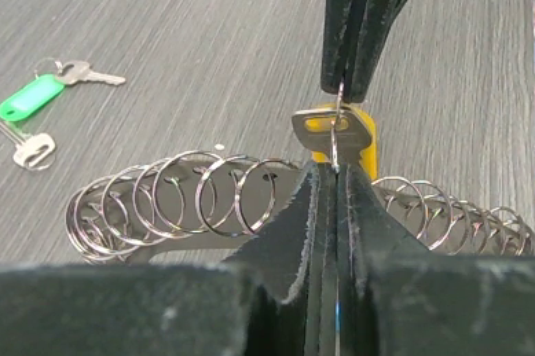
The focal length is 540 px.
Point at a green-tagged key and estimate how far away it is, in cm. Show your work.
Pixel: (46, 87)
Endpoints: (2, 118), (56, 80)
Size in pixels = √((56 - 2)² + (118 - 80)²) = 66 px
Physical size ≈ 4.2 cm
Distance from the camera = focal length × physical size / size in pixels = 540 × 4.2 / 66 = 34.4 cm
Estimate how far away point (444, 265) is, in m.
0.03
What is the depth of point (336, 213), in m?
0.10
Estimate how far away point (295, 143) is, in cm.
33.0
